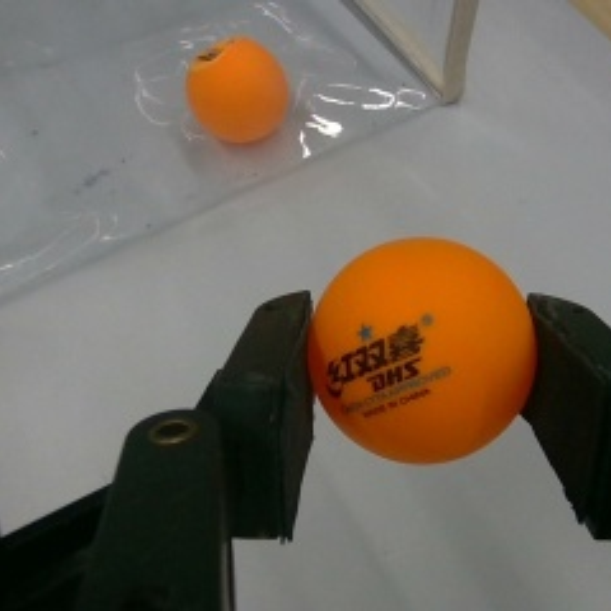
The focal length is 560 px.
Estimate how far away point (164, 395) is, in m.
0.188
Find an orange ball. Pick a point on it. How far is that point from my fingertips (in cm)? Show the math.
Where the fingertips would meet: at (417, 337), depth ≈ 11.2 cm
Orange ball: at (421, 347), depth ≈ 6.8 cm
Forward = object depth - fingertip depth = 6.8 - 11.2 = -4.4 cm
Right of the fingertips ≈ -0.3 cm
Down from the fingertips ≈ -0.1 cm
Straight-line distance = √(forward² + right² + down²) = √((-4.4)² + (-0.3)² + (-0.1)²) = 4.4 cm
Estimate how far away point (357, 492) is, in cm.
18.0
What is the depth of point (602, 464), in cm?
7.1
